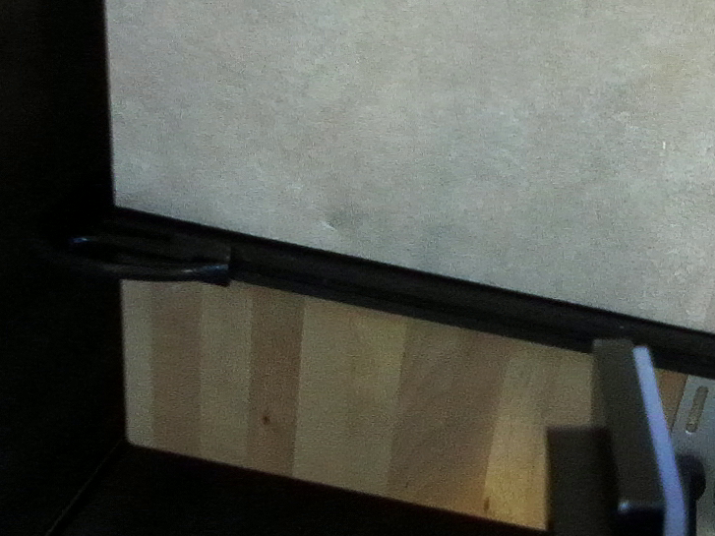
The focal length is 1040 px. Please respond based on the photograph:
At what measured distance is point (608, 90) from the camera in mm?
461

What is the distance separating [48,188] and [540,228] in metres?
0.41

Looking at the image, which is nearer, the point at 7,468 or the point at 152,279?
the point at 152,279

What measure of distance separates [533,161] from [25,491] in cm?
58.0

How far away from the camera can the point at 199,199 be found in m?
0.54

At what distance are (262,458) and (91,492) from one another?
0.43 m

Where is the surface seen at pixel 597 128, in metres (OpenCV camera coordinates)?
(0.111, -0.065, 0.470)

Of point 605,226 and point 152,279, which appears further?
point 152,279

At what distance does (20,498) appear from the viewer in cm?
87.5

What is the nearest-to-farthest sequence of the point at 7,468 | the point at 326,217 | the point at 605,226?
1. the point at 605,226
2. the point at 326,217
3. the point at 7,468

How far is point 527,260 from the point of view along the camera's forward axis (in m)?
0.51

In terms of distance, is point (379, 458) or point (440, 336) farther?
point (379, 458)

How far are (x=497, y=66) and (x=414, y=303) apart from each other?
127 mm

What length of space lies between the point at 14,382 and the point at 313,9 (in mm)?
445

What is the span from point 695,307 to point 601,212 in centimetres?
6.9

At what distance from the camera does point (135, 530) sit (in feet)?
3.16

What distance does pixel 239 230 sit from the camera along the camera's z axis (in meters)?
0.54

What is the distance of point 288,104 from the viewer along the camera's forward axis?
50.6 cm

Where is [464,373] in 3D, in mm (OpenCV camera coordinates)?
(59, 57, 556)

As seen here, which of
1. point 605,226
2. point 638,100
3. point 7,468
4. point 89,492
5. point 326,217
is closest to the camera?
point 638,100

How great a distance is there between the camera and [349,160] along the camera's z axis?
1.676 feet

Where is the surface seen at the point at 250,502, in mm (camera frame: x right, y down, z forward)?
(-98, 221, 986)

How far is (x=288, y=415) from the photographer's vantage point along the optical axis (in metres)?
0.60
